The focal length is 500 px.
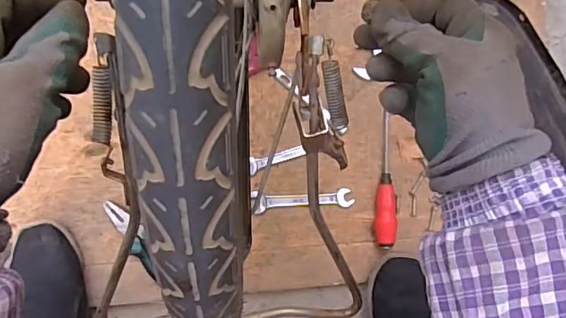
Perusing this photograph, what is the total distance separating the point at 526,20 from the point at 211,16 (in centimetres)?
75.5

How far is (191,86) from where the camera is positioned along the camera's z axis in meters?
0.155

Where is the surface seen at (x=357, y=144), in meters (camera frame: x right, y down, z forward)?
(0.115, -0.022, 0.768)

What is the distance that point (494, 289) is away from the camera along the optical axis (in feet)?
0.886

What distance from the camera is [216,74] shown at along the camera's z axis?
6.21 inches

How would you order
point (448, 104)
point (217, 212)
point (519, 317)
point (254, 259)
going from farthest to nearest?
point (254, 259) > point (448, 104) > point (519, 317) > point (217, 212)

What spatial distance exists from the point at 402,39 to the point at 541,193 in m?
0.122

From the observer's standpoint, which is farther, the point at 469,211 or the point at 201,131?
the point at 469,211

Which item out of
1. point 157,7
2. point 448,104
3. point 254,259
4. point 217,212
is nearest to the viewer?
point 157,7

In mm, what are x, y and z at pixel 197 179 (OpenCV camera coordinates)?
(-29, 7, 170)

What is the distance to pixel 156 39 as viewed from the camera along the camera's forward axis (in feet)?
0.485

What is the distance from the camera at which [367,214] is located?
76.5 centimetres

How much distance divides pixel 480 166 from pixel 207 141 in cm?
18.7

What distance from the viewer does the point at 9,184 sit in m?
0.239

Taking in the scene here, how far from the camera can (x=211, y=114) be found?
0.529 feet

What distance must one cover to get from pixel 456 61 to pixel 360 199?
1.590 ft

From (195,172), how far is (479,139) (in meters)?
0.190

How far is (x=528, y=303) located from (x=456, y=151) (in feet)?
0.307

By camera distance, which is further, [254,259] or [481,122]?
[254,259]

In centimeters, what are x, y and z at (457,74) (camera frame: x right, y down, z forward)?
(10.2, -5.0, 29.1)

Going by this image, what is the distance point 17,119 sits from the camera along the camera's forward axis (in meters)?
0.234

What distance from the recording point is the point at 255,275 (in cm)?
74.3

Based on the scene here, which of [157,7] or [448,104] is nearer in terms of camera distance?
[157,7]
